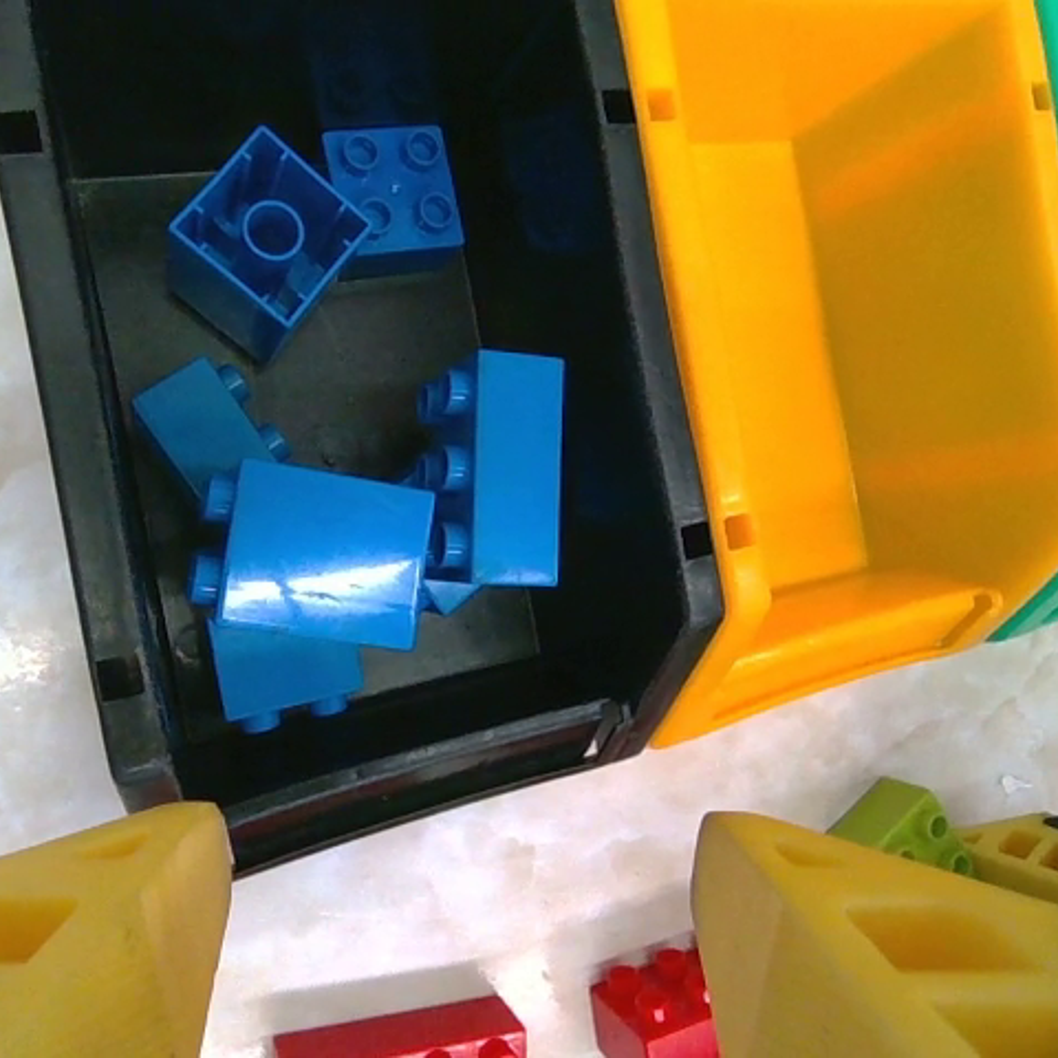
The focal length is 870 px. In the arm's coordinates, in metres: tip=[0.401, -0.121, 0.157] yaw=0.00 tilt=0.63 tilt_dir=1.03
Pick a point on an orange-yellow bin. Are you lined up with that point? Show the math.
Orange-yellow bin: at (867, 289)
Where the gripper would land if it went straight down: (291, 721)
Error right in the picture ≈ 0.175 m
Error up in the picture ≈ 0.123 m
Picture right, in the arm's axes = (cos(yaw), sin(yaw)) = (cos(0.00), sin(0.00)) = (1.000, 0.000)
Picture up, in the arm's axes = (-sin(yaw), cos(yaw)) = (0.000, 1.000)
Move = error right × picture right + error up × picture up = 0.175 × (1.000, 0.000) + 0.123 × (0.000, 1.000) = (0.175, 0.123) m
Target = tip + move = (0.401, -0.121) + (0.175, 0.123) = (0.576, 0.002) m
Length of the move = √(0.175² + 0.123²) = 0.214 m
Lined up (within 0.02 m)? 0.214 ≥ 0.02, so no
